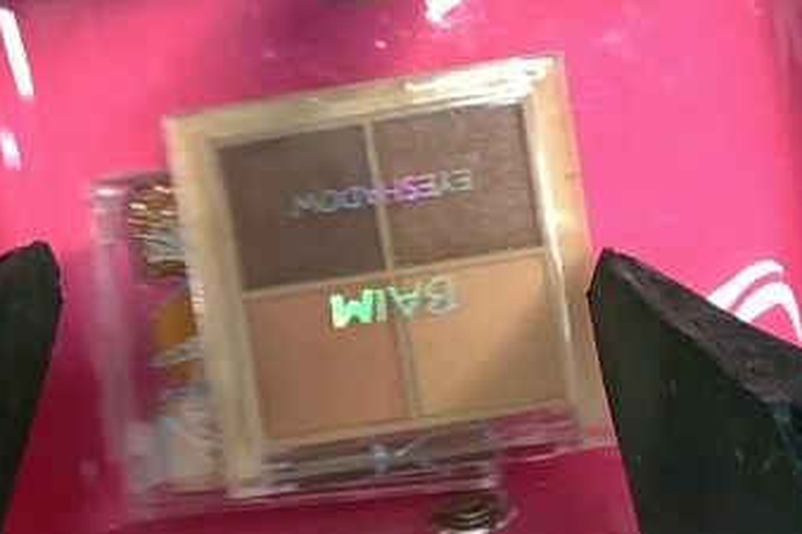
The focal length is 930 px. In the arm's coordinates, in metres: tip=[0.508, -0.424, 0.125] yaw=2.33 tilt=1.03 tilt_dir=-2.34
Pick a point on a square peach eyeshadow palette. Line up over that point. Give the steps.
Square peach eyeshadow palette: at (385, 233)
Spot straight below the gripper: (331, 271)
Error right in the image ≈ 0.009 m
Error up in the image ≈ 0.007 m
Image right, in the arm's axes = (cos(yaw), sin(yaw)) = (cos(2.33), sin(2.33)) = (-0.688, 0.725)
Image up, in the arm's axes = (-sin(yaw), cos(yaw)) = (-0.725, -0.688)
Move = error right × image right + error up × image up = 0.009 × (-0.688, 0.725) + 0.007 × (-0.725, -0.688) = (-0.011, 0.002) m
Target = tip + move = (0.508, -0.424) + (-0.011, 0.002) = (0.497, -0.422) m
Distance to move = √((-0.011)² + 0.002²) = 0.011 m
Already lined up (within 0.02 m)? 0.011 < 0.02, so yes
